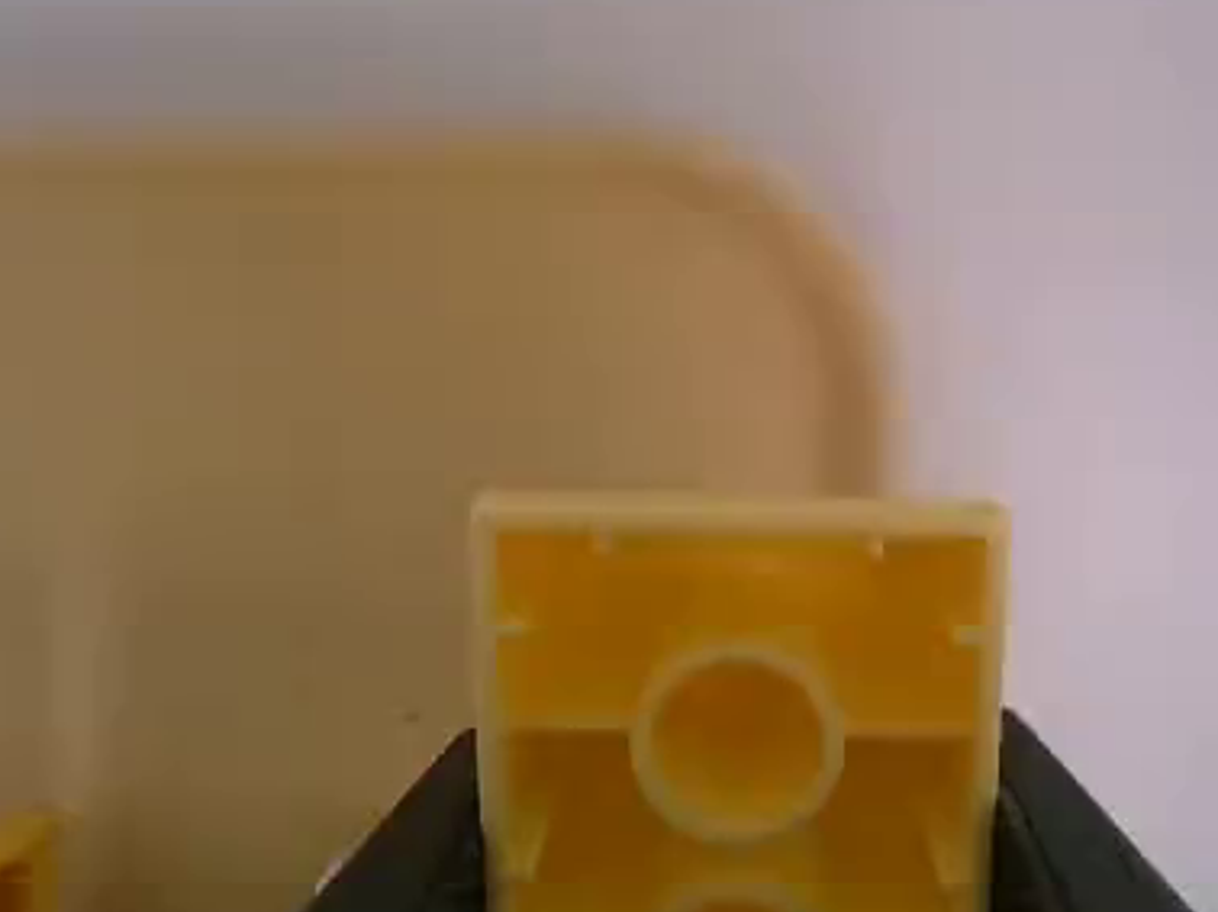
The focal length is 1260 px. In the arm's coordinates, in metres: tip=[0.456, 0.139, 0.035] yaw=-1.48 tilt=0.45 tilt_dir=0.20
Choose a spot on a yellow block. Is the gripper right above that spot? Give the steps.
Yellow block: pixel (736, 765)
Spot straight below the gripper: (736, 784)
Error right in the picture ~ 0.001 m
Error up in the picture ~ 0.006 m
Picture right, in the arm's axes = (cos(yaw), sin(yaw)) = (cos(-1.48), sin(-1.48)) = (0.091, -0.996)
Picture up, in the arm's axes = (-sin(yaw), cos(yaw)) = (0.996, 0.091)
Move = error right * picture right + error up * picture up = 0.001 * (0.091, -0.996) + 0.006 * (0.996, 0.091) = (0.006, 0.000) m
New position = tip + move = (0.456, 0.139) + (0.006, 0.000) = (0.462, 0.139) m
Length of the move = sqrt(0.006**2 + 0.000**2) = 0.006 m
Lined up (within 0.02 m)? 0.006 < 0.02, so yes
